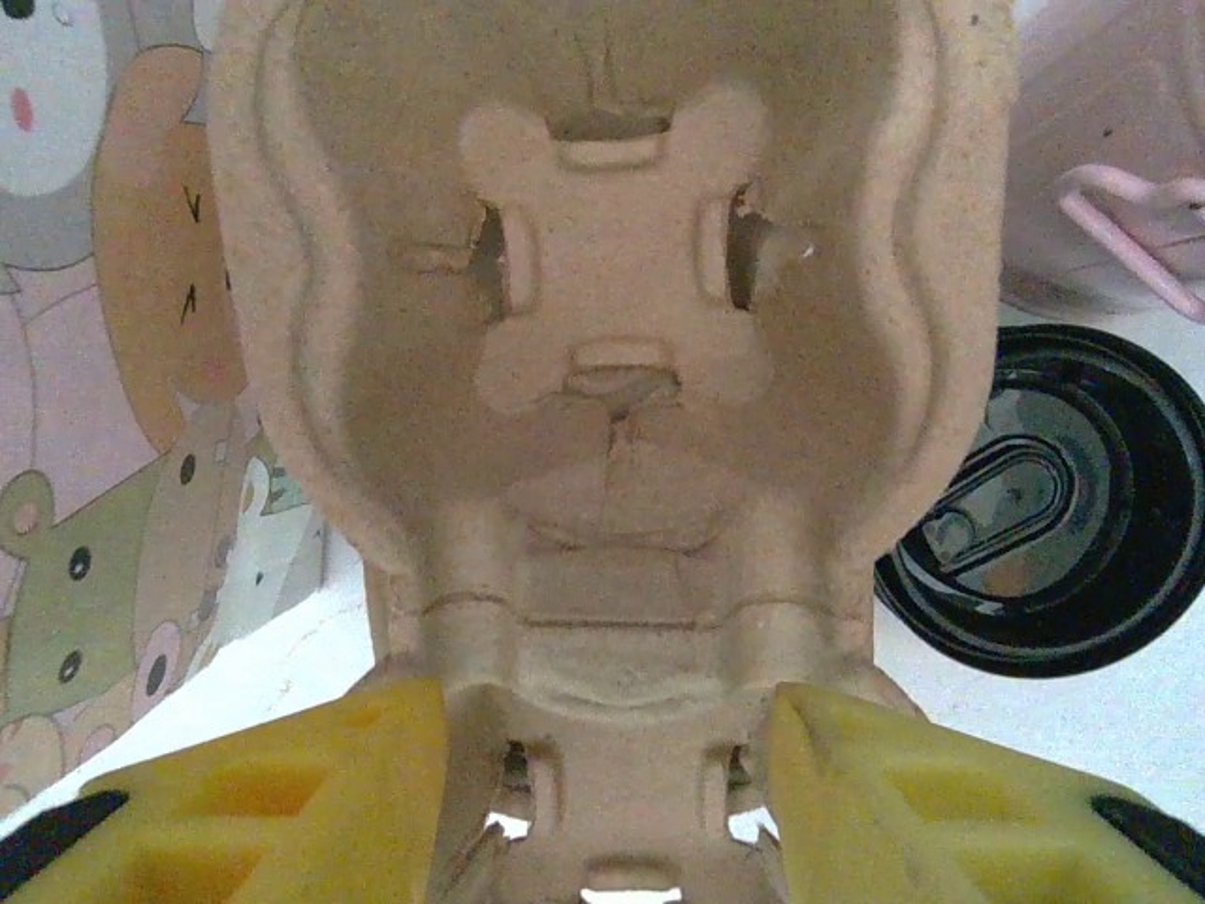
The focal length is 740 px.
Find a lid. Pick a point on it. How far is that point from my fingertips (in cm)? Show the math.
Where the fingertips would meet: at (609, 716), depth ≈ 9.4 cm
Lid: at (1057, 556), depth ≈ 20.3 cm
Ahead = object depth − fingertip depth = 20.3 − 9.4 = 10.9 cm
Right of the fingertips ≈ 12.6 cm
Down from the fingertips ≈ -0.5 cm
Straight-line distance = √(ahead² + right² + down²) = √(10.9² + 12.6² + (-0.5)²) = 16.7 cm
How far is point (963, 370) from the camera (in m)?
0.079
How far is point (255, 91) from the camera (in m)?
0.075
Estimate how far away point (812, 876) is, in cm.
7.8
